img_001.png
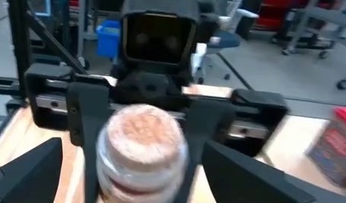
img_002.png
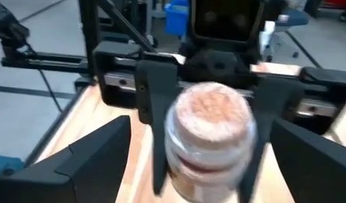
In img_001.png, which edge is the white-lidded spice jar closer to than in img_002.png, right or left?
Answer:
Left.
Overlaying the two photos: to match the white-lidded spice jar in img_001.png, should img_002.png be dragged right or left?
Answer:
Left.
